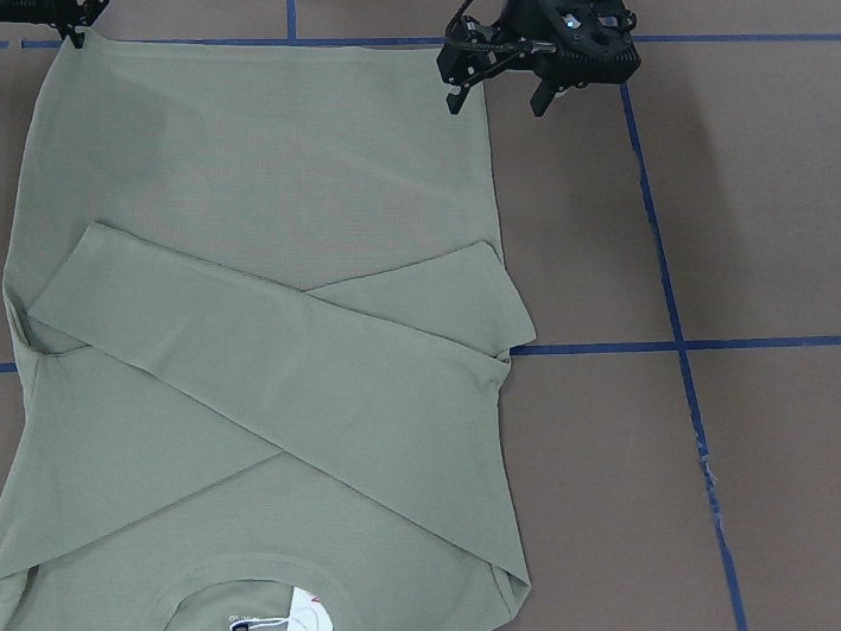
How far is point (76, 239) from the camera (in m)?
0.875
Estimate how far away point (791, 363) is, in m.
0.856
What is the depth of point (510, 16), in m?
0.677
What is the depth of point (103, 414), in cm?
80.0
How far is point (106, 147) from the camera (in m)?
0.926
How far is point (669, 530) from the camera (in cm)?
78.1
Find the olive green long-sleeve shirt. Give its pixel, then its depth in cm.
(265, 333), 83.9 cm
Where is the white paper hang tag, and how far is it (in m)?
(309, 622), 0.727 m
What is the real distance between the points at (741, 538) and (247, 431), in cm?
48.2
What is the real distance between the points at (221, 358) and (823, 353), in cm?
62.9
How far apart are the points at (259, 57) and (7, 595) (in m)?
0.623
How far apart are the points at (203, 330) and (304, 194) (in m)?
0.193
